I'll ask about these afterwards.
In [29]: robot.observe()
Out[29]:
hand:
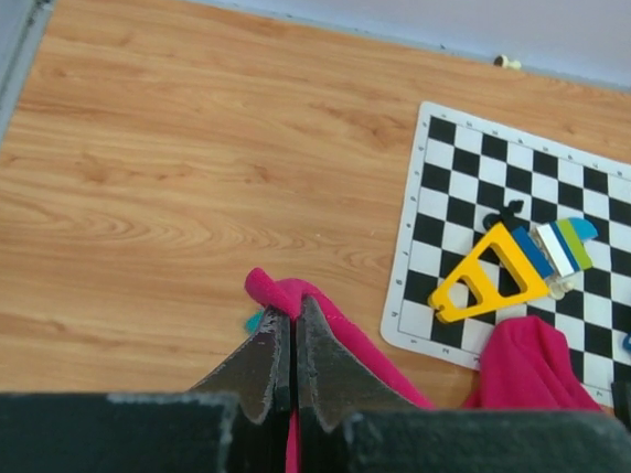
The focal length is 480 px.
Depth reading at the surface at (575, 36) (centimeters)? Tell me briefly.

Around 67.6 cm.

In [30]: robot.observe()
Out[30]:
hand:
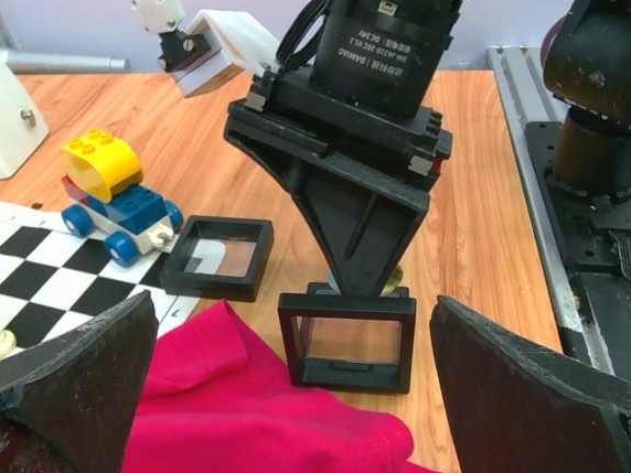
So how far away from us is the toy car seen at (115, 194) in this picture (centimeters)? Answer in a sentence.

The depth is 35.4 cm.

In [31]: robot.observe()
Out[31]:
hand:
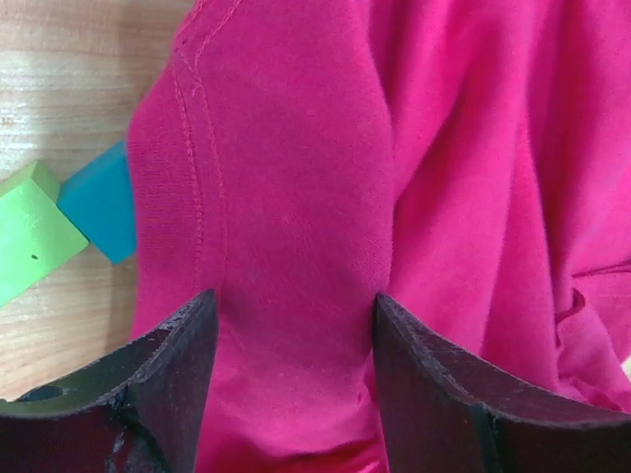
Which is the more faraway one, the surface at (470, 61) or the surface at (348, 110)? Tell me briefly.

The surface at (470, 61).

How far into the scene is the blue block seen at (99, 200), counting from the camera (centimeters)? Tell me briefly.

Somewhere near 13.4 cm.

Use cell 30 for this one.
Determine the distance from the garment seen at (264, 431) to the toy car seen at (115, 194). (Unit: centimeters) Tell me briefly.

Roughly 22.0 cm.

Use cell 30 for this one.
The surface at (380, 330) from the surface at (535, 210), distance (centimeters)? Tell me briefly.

About 18.1 cm apart.

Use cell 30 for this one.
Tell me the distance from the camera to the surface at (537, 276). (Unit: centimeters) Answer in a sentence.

I'd say 34.1 cm.

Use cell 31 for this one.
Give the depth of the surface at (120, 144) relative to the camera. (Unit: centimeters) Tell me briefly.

Depth: 14.1 cm.

